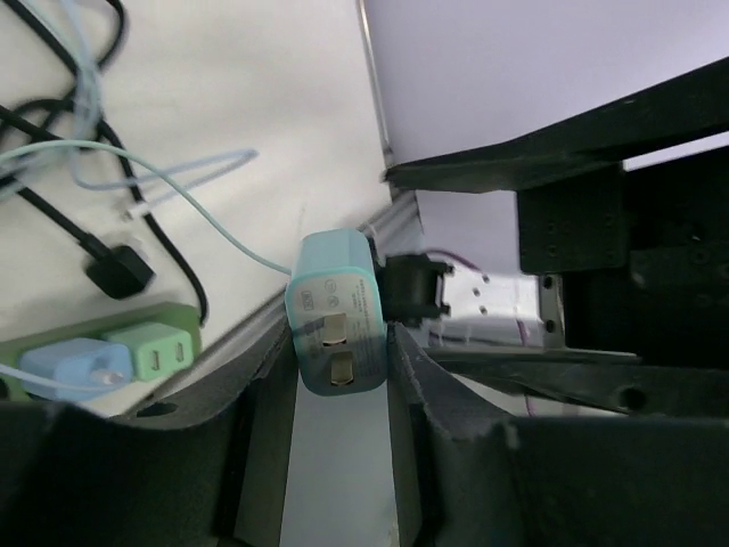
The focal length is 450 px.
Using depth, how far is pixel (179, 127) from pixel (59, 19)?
10.6 cm
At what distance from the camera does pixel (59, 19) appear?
29.6 cm
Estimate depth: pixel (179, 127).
38.0 cm
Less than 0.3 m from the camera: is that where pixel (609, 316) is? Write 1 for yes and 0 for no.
1
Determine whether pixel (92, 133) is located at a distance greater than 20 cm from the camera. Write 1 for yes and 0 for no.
1
